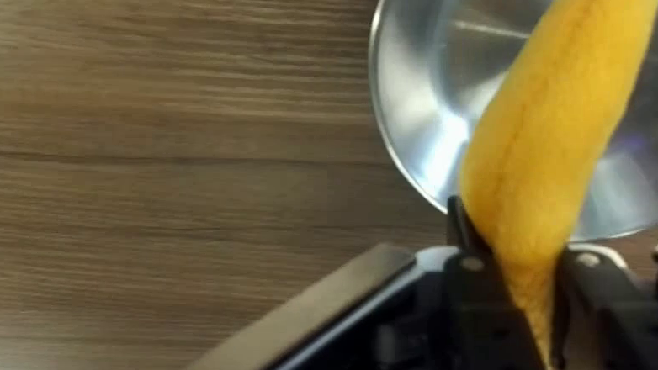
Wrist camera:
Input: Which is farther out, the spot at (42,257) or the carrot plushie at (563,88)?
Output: spot at (42,257)
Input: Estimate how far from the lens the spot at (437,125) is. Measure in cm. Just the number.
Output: 21.2
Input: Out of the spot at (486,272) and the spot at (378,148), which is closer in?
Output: spot at (486,272)
